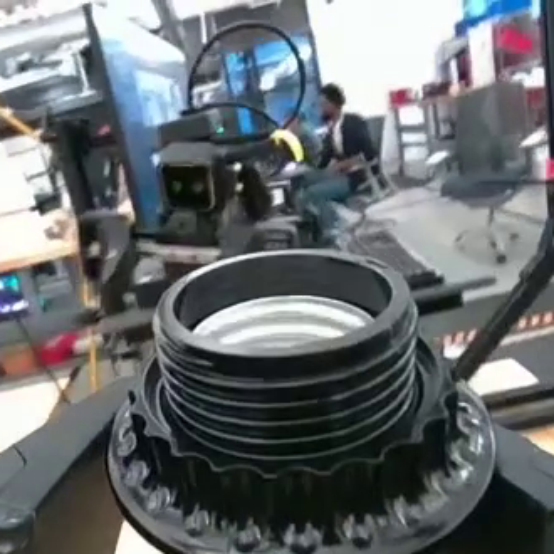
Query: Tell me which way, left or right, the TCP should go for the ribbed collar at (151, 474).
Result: left
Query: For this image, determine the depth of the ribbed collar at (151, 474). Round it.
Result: I'd say 8 centimeters.
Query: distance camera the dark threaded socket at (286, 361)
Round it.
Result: Maybe 7 centimeters.
